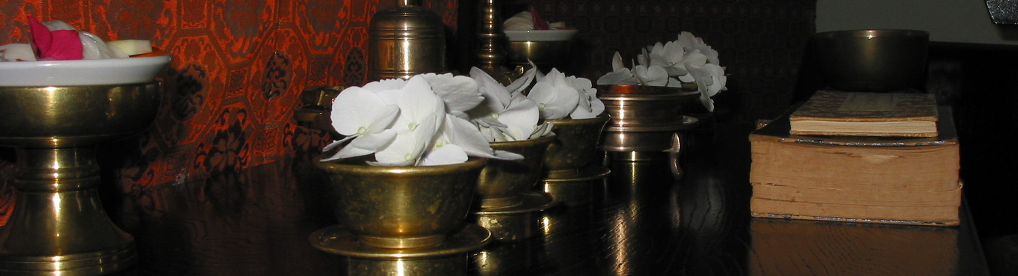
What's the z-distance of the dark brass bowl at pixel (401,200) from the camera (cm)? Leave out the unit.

87.6

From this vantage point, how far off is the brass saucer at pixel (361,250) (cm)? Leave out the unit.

89.1

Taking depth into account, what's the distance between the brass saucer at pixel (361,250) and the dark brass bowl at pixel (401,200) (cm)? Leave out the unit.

4.4

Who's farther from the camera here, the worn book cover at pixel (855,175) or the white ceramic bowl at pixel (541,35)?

white ceramic bowl

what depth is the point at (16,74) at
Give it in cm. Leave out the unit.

89.7

